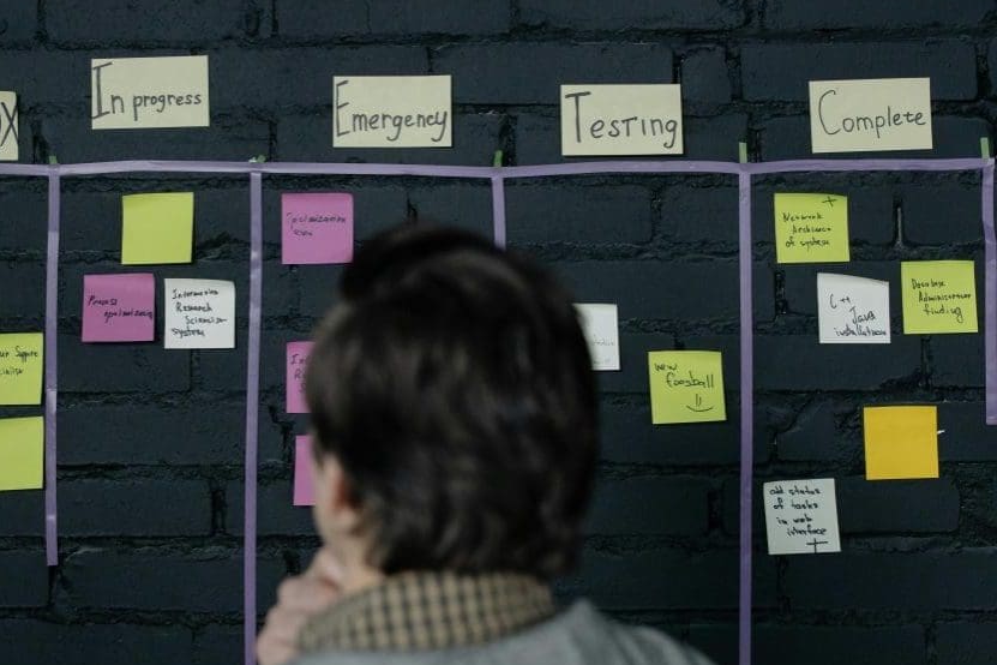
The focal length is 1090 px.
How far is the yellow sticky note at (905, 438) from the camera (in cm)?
159.1
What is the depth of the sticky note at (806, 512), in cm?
158.5
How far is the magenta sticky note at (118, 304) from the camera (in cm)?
159.3
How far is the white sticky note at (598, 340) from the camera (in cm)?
158.7
